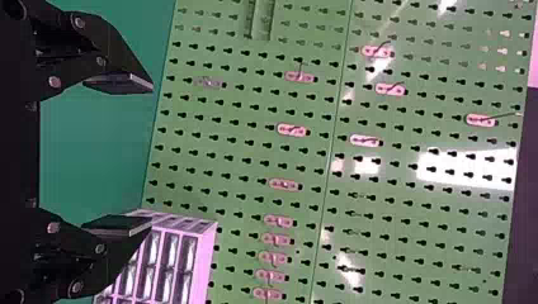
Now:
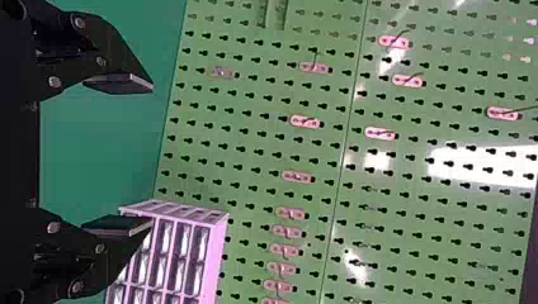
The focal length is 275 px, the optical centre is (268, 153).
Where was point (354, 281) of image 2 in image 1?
[343, 287]
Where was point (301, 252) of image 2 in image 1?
[290, 259]
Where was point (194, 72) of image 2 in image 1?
[182, 82]
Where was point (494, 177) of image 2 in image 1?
[474, 182]
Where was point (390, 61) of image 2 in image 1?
[373, 70]
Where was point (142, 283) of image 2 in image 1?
[129, 295]
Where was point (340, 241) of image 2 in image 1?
[328, 247]
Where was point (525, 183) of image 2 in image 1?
[504, 186]
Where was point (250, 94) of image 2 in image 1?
[237, 103]
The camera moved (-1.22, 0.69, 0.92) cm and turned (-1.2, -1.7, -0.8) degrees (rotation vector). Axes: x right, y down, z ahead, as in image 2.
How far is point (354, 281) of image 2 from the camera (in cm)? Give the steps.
Match in image 1: (343, 287)
Lens distortion: small
With the camera's turn undone = (343, 287) rotated by (1.2, 1.7, 0.8) degrees = (349, 282)
Shift in x = 349 - 354 = -5 px, too small to triangulate
Depth ~ 74.4 cm
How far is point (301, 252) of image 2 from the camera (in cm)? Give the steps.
Match in image 1: (290, 259)
Lens distortion: small
With the camera's turn undone = (290, 259) rotated by (1.2, 1.7, 0.8) degrees = (297, 253)
Shift in x = 297 - 301 = -4 px, too small to triangulate
Depth ~ 75.4 cm
